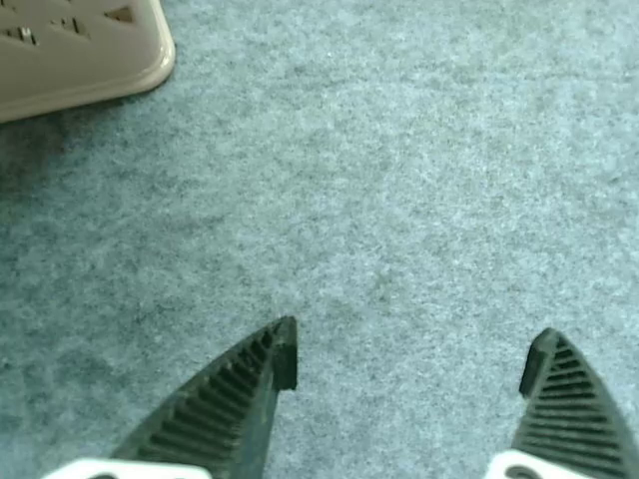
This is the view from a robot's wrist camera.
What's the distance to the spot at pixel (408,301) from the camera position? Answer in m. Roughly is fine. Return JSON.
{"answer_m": 0.17}
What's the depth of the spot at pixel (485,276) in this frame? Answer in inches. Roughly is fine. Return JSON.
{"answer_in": 7}
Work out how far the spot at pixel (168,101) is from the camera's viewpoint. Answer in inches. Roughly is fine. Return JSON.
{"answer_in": 7}
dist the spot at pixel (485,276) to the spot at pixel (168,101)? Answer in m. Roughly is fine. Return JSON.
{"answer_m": 0.14}
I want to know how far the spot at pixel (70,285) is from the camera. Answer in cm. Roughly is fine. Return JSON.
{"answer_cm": 15}
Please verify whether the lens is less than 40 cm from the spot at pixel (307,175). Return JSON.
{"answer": true}
